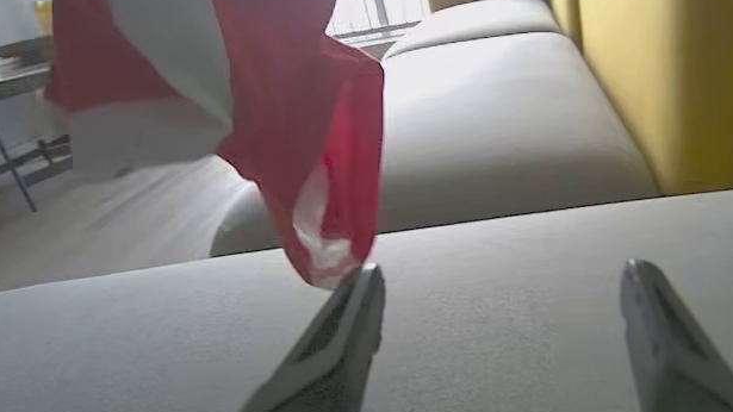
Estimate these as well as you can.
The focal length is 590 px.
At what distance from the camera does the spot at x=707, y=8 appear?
about 0.483 m
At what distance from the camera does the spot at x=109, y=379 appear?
about 0.418 m
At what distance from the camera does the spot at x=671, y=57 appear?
about 0.530 m
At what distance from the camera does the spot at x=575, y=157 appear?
about 0.658 m
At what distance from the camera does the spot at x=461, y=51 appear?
about 1.375 m
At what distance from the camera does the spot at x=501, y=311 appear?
about 0.359 m
